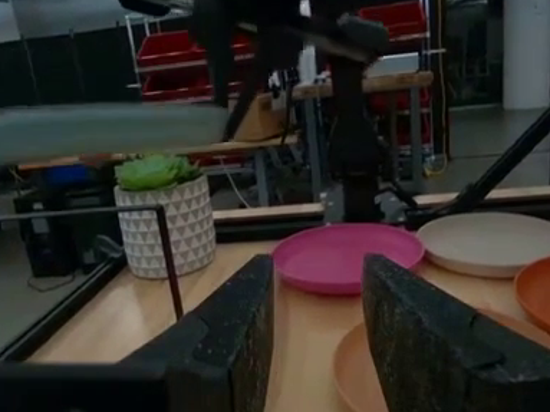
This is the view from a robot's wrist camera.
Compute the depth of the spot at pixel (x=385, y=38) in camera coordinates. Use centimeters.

31.2 centimeters

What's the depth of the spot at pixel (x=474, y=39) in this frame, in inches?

175.3 inches

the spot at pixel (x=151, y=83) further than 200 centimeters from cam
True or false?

True

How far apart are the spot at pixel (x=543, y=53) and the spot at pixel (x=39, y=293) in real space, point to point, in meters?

4.686 meters

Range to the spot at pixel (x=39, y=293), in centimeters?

286.2 centimeters

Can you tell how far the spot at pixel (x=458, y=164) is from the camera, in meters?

3.590 meters

